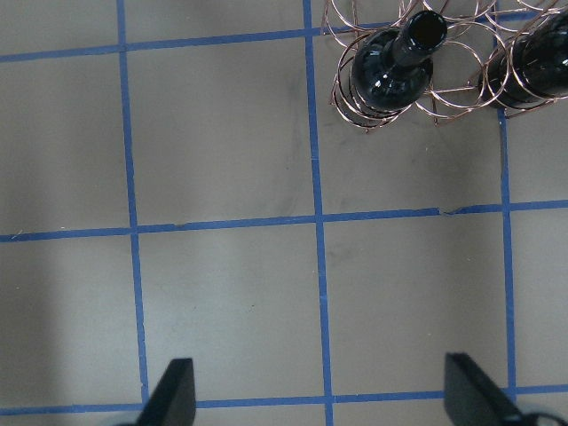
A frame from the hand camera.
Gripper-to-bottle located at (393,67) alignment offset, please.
7.5 centimeters right; 16.1 centimeters up
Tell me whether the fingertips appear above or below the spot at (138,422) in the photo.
above
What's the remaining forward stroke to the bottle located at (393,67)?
approx. 18.9 centimeters
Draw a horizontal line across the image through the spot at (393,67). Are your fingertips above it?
no
